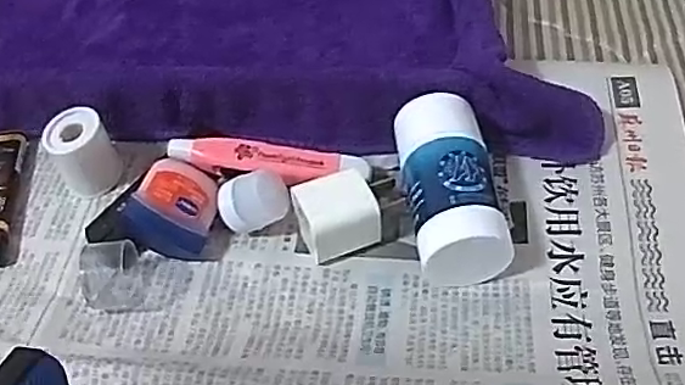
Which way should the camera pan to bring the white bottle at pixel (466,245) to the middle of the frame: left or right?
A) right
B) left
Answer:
A
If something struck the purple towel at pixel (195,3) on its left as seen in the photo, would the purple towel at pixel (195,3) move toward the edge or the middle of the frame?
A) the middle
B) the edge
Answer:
A
